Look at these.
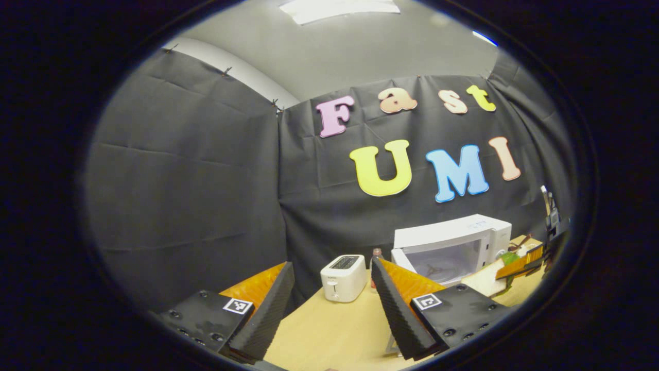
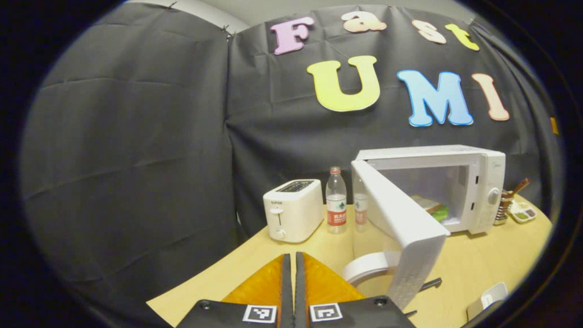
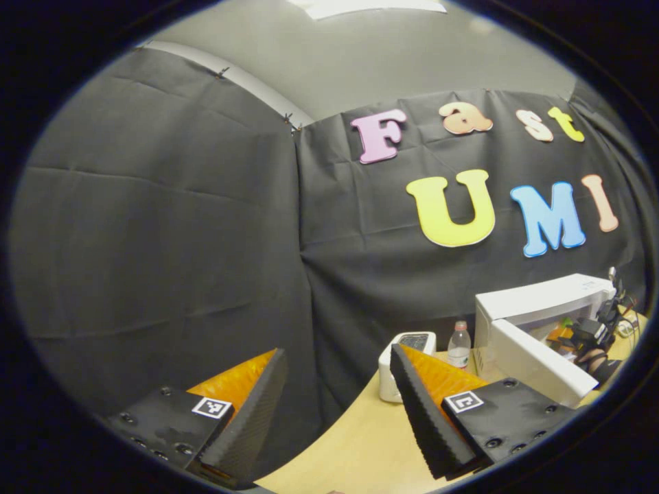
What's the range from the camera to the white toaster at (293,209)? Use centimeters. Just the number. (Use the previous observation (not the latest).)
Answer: 49.3
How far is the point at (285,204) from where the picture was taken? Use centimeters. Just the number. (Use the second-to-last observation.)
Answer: 49.6
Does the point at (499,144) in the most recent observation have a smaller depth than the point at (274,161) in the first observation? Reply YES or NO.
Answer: YES
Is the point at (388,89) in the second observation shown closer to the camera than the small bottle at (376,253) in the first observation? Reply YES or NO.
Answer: NO
